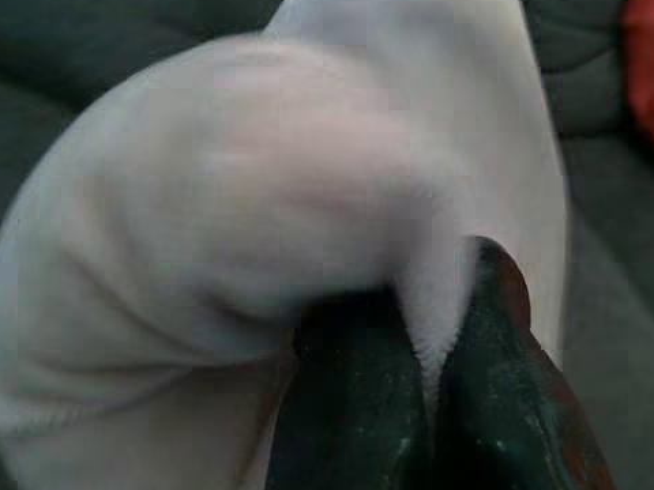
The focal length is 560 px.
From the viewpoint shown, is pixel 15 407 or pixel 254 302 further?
pixel 15 407

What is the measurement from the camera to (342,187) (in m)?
0.063

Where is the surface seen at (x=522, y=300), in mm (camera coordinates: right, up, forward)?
(24, -7, 67)

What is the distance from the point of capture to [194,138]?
0.069m

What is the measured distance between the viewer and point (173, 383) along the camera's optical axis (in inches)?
3.80

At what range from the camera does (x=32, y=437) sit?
0.103 metres

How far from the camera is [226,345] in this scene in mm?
77

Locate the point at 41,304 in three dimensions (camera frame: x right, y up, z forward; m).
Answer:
(-0.041, -0.008, 0.083)

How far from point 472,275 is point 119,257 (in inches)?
1.75

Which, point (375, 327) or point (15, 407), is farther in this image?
point (15, 407)

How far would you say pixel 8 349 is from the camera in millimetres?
93

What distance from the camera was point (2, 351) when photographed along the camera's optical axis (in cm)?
9.4

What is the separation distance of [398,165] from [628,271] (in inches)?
22.76

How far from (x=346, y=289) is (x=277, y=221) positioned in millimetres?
12

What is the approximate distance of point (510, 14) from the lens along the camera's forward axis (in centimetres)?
16.4

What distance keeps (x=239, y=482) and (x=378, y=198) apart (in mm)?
62

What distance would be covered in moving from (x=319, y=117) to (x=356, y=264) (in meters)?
0.019

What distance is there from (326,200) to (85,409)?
6.5 cm

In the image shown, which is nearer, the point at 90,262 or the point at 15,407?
the point at 90,262

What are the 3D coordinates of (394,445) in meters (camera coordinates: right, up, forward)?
(0.007, -0.020, 0.055)

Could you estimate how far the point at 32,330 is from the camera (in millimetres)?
87
